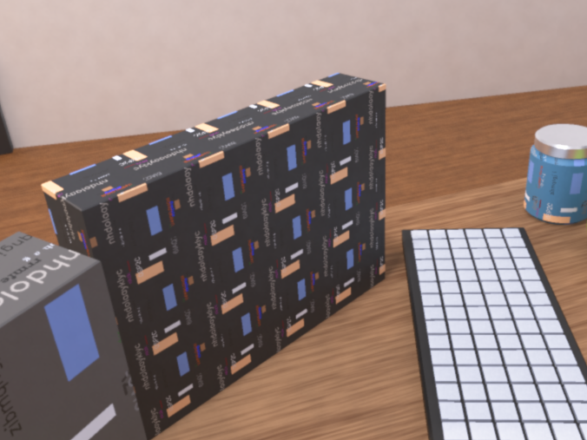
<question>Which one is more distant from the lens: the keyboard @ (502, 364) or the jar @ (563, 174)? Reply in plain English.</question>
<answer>The more distant is the jar.</answer>
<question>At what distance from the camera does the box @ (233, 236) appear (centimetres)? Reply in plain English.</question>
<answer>That's 48.0 cm.</answer>
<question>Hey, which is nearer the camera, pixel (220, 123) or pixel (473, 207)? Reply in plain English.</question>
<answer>Pixel (220, 123).</answer>
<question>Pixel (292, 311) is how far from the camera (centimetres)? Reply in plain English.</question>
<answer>Roughly 55.9 cm.</answer>
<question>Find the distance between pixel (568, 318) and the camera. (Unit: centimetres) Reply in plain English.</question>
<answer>It's about 57.8 cm away.</answer>
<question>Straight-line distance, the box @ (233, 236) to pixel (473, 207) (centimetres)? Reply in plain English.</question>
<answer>Best guess: 38.2 cm.</answer>
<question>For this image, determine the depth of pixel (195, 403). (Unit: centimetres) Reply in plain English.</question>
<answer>Maybe 51.1 cm.</answer>
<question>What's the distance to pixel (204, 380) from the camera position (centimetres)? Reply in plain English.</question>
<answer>Maybe 50.9 cm.</answer>
